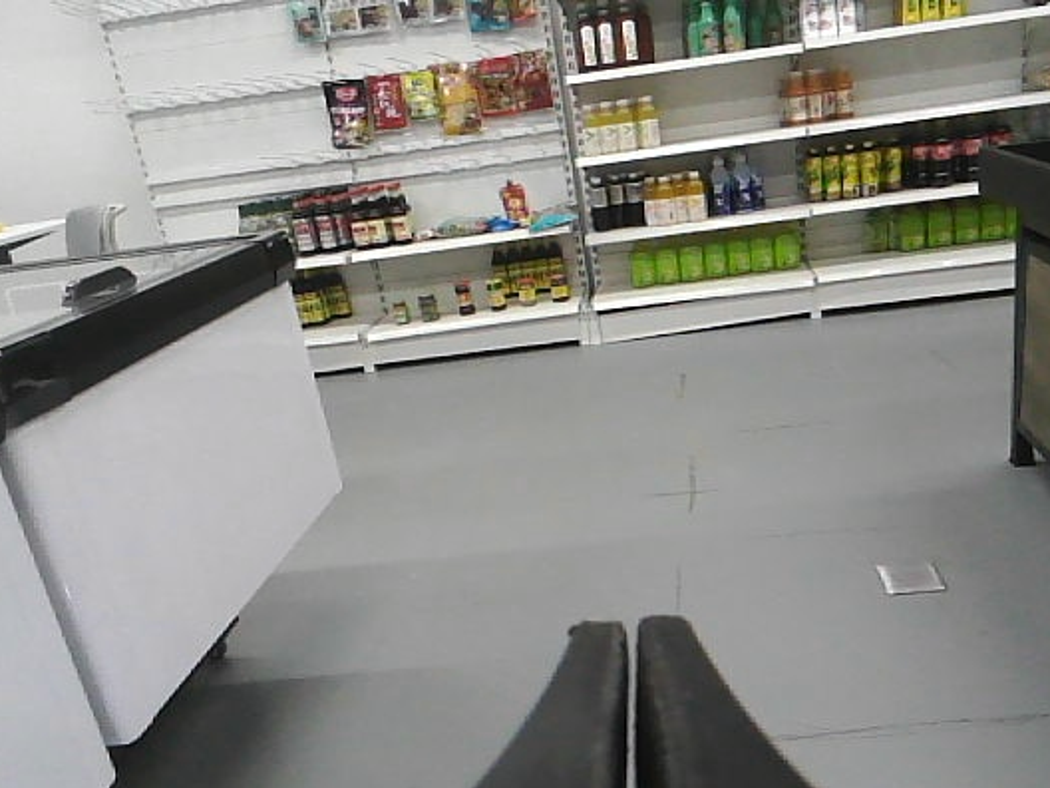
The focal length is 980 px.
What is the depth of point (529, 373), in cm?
376.1
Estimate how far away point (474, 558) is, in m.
2.35
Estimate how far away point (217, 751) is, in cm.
176.7
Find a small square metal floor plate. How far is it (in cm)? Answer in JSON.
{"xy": [903, 578], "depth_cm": 199.6}
